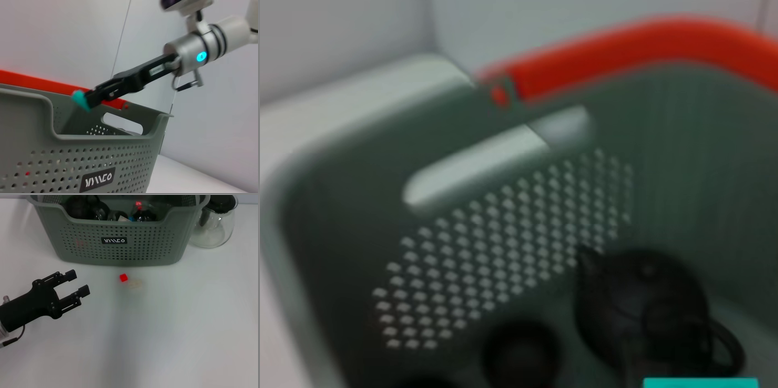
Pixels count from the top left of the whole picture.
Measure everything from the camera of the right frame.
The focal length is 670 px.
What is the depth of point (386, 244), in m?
0.33
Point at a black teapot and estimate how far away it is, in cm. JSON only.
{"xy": [646, 302], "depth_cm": 37.8}
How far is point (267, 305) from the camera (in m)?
0.46
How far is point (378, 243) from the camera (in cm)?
32.9
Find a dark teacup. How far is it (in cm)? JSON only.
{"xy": [520, 356], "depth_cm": 40.3}
